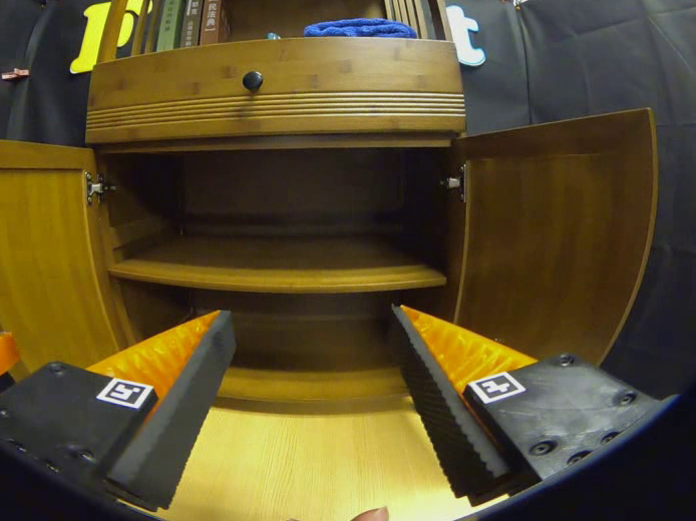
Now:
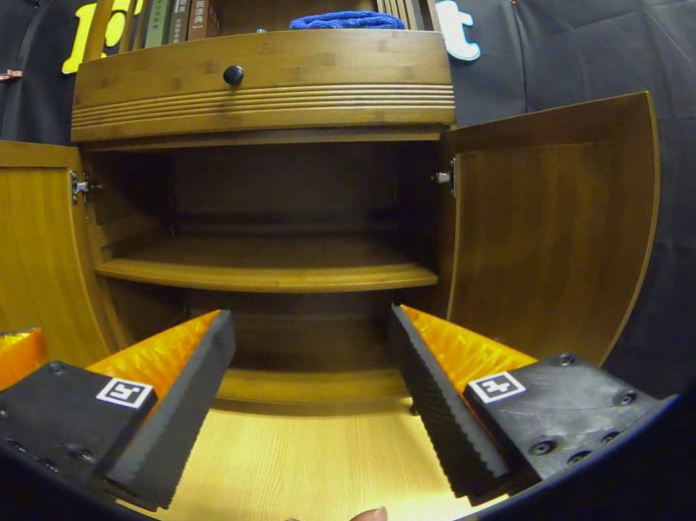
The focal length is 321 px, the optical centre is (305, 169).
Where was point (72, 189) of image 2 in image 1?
[87, 191]
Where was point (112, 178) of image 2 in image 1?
[124, 180]
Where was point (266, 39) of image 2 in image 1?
[283, 45]
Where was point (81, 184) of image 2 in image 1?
[96, 186]
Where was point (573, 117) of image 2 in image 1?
[579, 129]
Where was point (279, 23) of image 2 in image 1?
[290, 28]
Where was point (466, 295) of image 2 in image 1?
[474, 296]
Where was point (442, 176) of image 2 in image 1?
[452, 182]
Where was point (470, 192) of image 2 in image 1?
[480, 198]
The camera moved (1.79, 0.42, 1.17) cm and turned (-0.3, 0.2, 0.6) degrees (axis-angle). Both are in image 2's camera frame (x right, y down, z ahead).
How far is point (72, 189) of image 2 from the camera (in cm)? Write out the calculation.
In image 1: (87, 191)
Lens distortion: too large to triangulate
Depth by eye ≈ 36.7 cm
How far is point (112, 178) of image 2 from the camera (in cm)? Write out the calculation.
In image 1: (124, 180)
Lens distortion: too large to triangulate
Depth by eye ≈ 48.4 cm
